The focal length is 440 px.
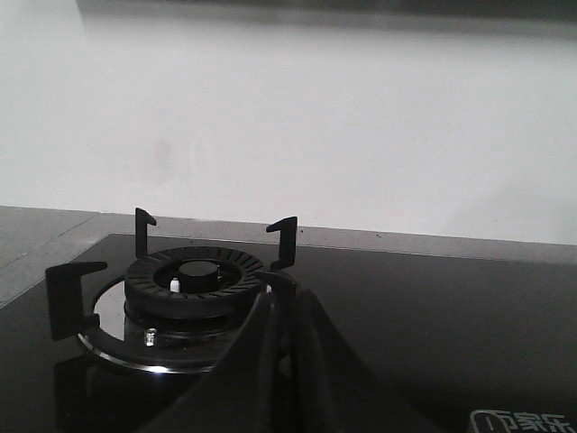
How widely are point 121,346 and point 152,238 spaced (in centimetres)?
25.7

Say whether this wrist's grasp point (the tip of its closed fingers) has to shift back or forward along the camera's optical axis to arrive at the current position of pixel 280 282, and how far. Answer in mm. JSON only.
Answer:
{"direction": "forward", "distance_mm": 166}

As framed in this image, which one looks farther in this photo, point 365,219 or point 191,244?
point 365,219

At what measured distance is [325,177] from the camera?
1.958 ft

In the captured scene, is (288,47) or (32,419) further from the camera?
(288,47)

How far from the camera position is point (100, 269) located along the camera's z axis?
0.972ft

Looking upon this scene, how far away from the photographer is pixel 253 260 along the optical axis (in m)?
0.383

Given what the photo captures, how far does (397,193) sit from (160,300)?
38.4cm

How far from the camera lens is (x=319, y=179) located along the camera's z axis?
59.7 centimetres

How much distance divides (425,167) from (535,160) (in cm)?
14.0

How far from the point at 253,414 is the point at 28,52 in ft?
2.105

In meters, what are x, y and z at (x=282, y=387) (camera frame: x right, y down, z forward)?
(-0.004, 0.116, 0.274)

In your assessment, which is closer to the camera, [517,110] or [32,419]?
[32,419]

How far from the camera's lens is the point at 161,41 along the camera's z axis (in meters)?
0.563

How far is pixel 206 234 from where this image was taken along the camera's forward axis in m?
0.560

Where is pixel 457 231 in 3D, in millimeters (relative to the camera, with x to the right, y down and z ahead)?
(230, 45, 610)

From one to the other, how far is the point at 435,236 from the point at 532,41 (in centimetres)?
27.0

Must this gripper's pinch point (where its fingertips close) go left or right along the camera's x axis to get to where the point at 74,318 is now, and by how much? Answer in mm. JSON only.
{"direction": "left", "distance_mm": 139}

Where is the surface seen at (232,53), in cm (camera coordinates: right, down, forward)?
(-7.2, -18.3, 56.3)

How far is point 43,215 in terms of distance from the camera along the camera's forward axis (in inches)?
23.63

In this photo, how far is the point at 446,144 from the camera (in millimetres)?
583

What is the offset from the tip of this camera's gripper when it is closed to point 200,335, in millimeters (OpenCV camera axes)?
(-60, 60, 188)

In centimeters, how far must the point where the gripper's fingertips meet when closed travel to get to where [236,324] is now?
21.2

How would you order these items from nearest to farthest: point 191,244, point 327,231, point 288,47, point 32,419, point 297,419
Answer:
point 297,419
point 32,419
point 191,244
point 288,47
point 327,231

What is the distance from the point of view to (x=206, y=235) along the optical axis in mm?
556

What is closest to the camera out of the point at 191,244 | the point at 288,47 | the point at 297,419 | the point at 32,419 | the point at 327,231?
the point at 297,419

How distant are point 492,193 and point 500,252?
0.275 ft
